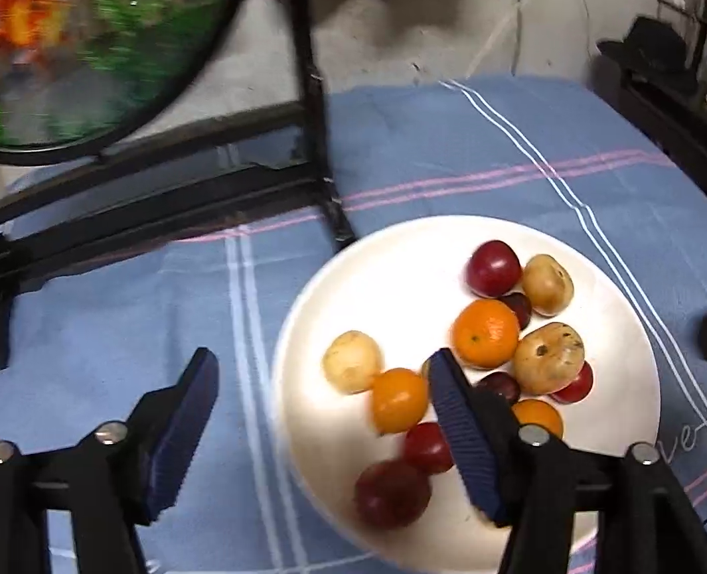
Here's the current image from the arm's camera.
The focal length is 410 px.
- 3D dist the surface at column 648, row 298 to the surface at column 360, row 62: 87.3 centimetres.
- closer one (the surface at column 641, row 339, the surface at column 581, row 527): The surface at column 581, row 527.
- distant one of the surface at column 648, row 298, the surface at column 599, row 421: The surface at column 648, row 298.
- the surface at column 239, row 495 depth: 21.8 centimetres.
